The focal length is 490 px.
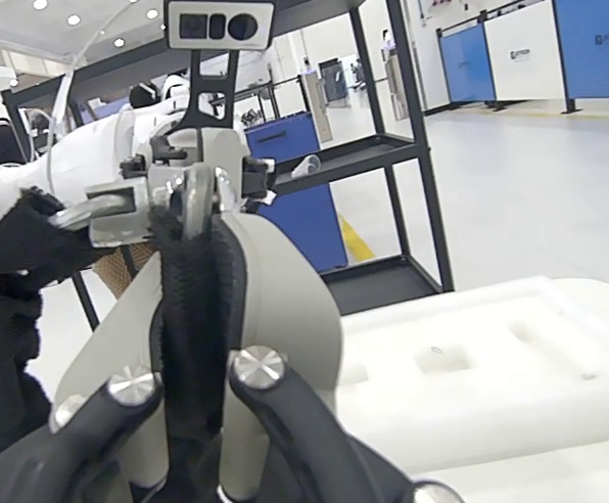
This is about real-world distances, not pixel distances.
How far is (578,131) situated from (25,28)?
6.637 meters

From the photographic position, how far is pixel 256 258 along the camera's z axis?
0.319 feet

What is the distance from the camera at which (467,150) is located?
422.9 cm

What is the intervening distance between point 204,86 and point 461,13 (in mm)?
4973

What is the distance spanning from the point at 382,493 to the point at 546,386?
15.21 inches

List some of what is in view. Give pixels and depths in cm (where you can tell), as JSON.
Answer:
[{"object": "lock", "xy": [115, 215]}, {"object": "tray", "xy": [523, 346], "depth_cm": 49.2}]

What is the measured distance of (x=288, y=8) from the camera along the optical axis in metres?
0.956

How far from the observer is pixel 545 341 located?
490 millimetres

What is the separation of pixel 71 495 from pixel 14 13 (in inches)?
311.33

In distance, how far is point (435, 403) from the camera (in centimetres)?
42.2

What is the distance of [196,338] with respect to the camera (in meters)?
0.105

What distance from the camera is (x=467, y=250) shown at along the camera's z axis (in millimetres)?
2347

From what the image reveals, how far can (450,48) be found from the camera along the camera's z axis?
536.7cm

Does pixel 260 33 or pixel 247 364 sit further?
pixel 260 33

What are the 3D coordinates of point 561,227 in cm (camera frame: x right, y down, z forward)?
(111.3, -10.8, 238.1)

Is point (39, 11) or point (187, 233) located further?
point (39, 11)

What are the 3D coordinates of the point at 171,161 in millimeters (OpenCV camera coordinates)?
(-80, -53, 276)

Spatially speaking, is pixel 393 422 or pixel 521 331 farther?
pixel 521 331
